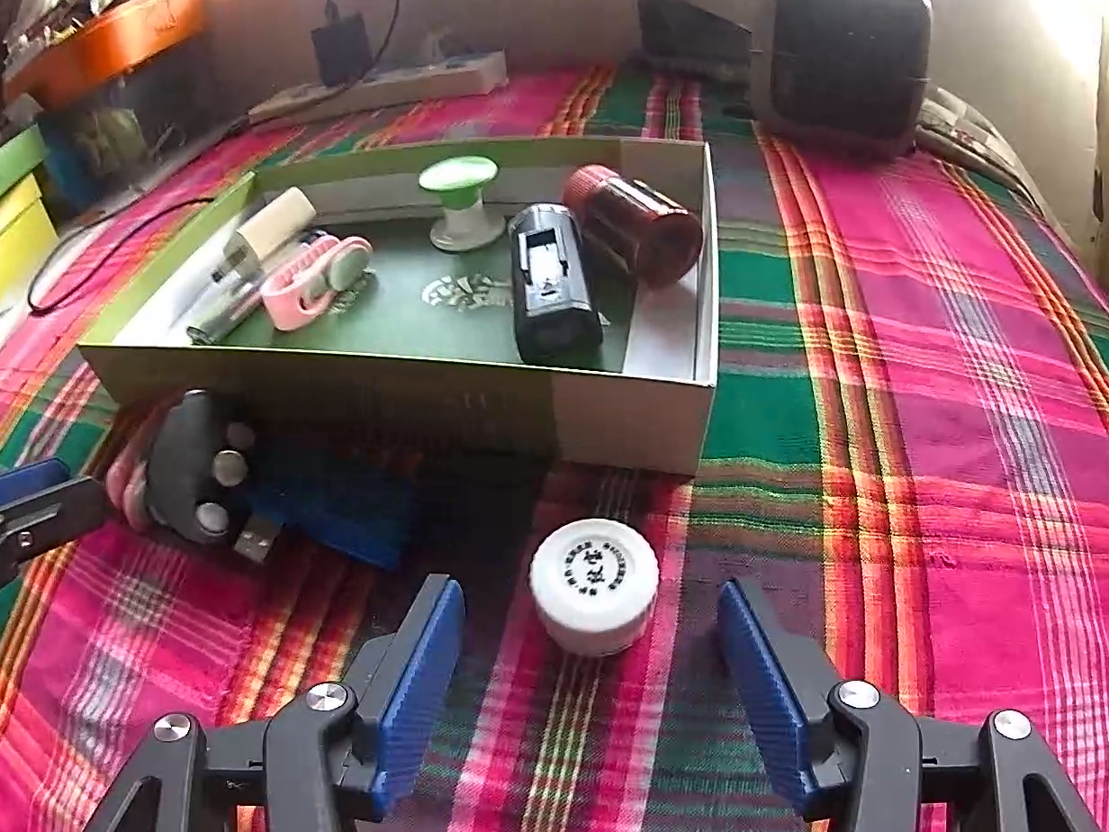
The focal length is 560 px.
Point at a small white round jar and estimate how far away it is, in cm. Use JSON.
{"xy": [594, 588], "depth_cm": 11.2}
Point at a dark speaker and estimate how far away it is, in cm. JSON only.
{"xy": [845, 54], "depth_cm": 25.1}
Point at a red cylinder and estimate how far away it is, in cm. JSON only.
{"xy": [635, 222], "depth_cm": 17.9}
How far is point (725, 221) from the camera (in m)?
0.237
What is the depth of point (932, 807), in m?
0.089
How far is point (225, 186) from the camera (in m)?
0.329
